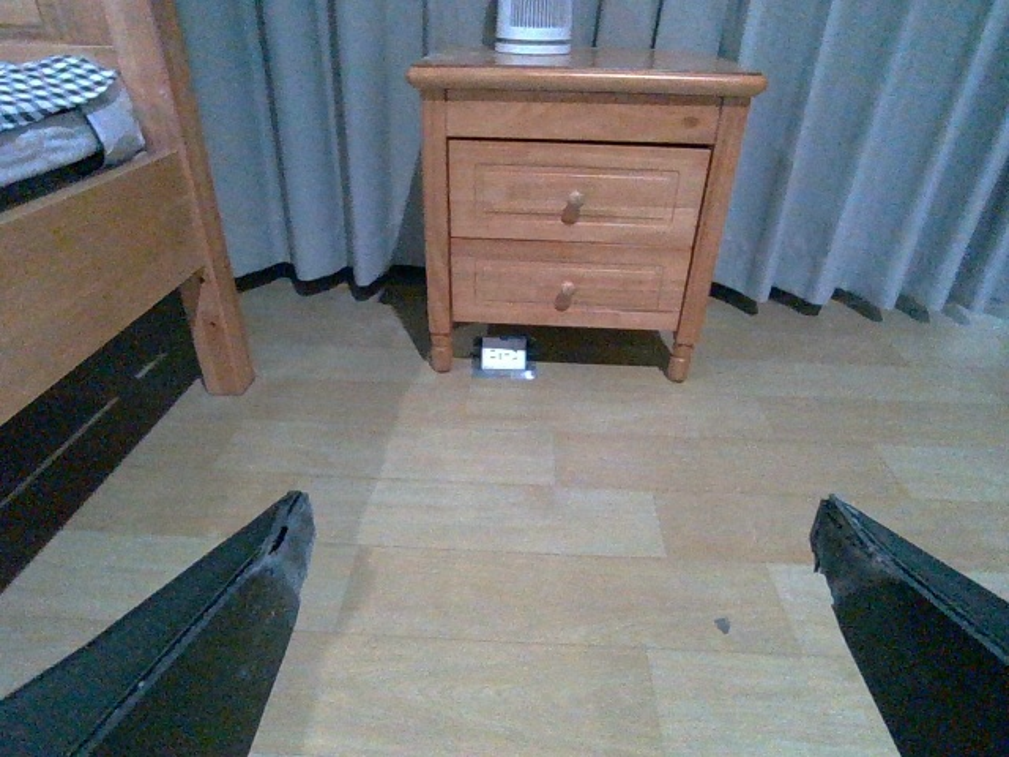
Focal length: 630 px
Q: What would you say the width of the drawer at (513, 190) is? Give it in inches. No need to be exact. Say it as you would aloud.
A: five inches
Q: What's your best estimate of how long the drawer at (513, 190) is? Give it in inches. No need to be exact. Say it as you would aloud.
A: fourteen inches
